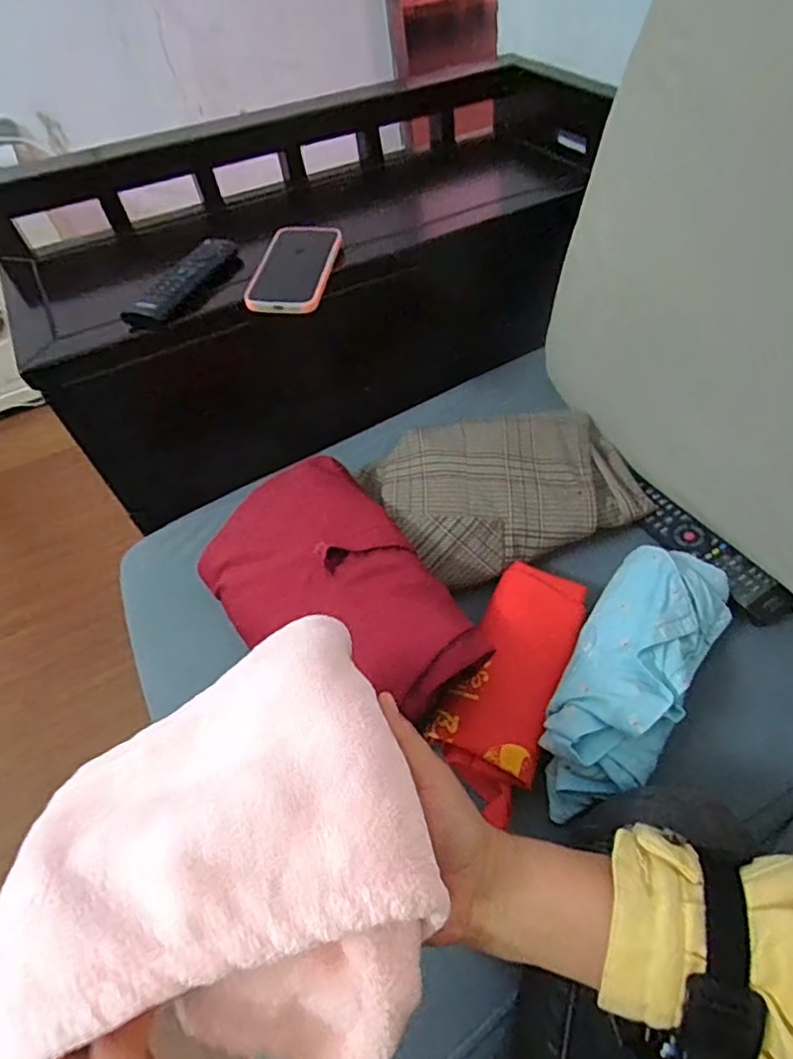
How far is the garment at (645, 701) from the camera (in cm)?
53.8
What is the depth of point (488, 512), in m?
0.658
